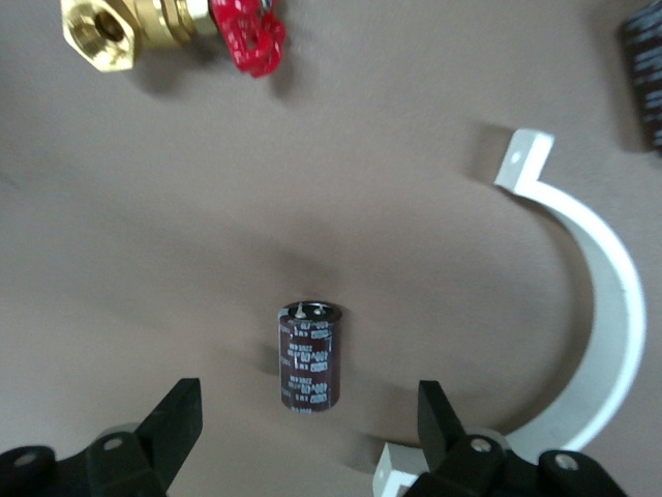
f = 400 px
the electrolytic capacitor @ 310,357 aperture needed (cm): 3
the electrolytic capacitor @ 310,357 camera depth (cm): 18
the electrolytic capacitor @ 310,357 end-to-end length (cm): 5
